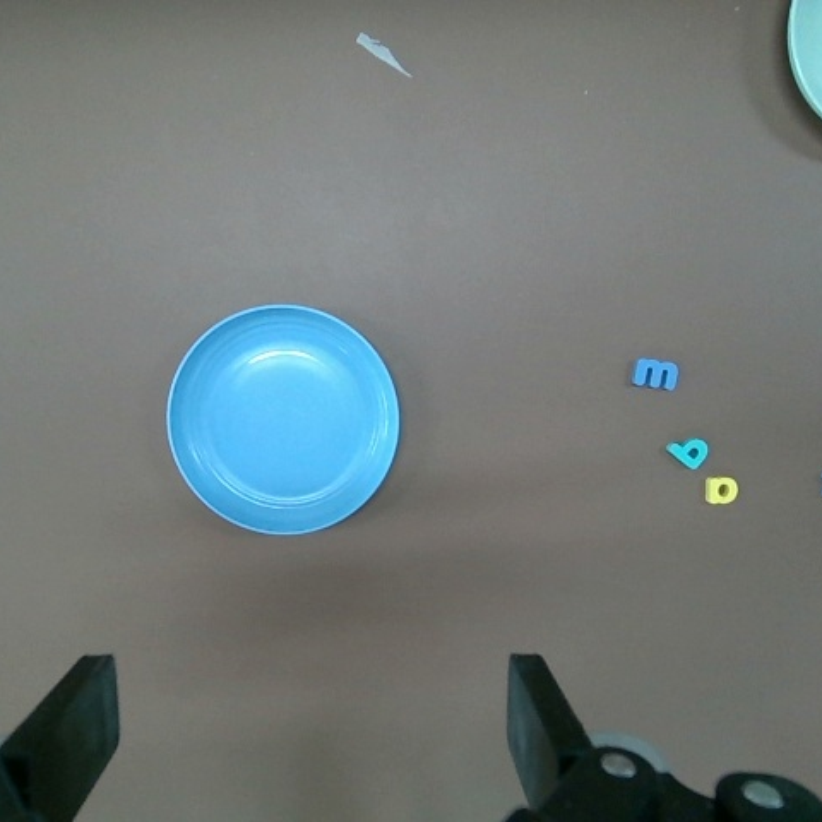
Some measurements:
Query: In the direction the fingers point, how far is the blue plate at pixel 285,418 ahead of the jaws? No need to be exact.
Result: 42 cm.
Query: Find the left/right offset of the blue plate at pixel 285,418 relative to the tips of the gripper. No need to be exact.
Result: 5 cm to the left.
